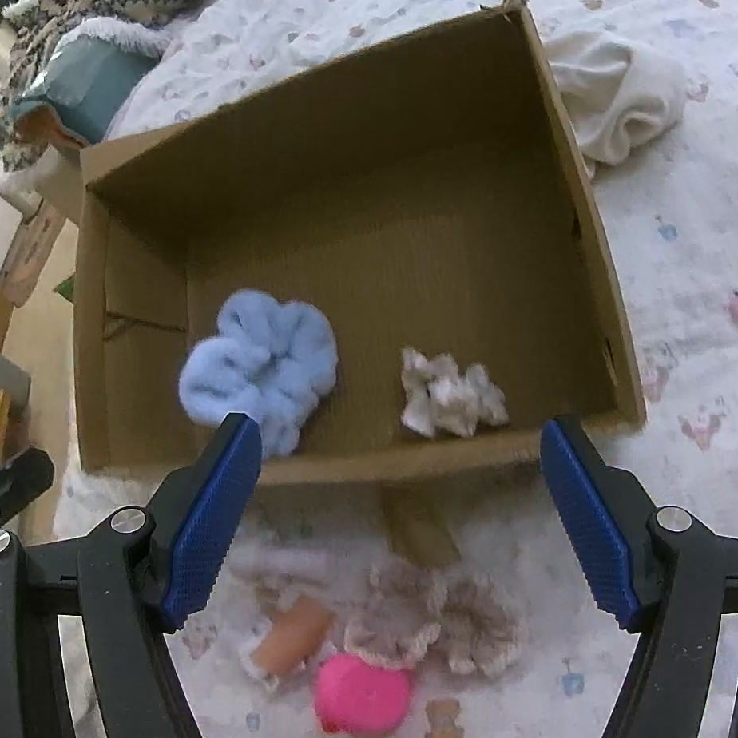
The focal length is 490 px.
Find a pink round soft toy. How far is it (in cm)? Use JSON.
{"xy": [361, 700], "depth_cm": 16.5}
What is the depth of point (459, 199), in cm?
28.8
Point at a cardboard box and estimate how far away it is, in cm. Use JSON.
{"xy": [406, 188], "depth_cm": 30.1}
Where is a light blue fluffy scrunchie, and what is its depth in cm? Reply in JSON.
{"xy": [268, 364], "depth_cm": 26.2}
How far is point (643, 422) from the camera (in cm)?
14.6
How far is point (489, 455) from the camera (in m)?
0.165
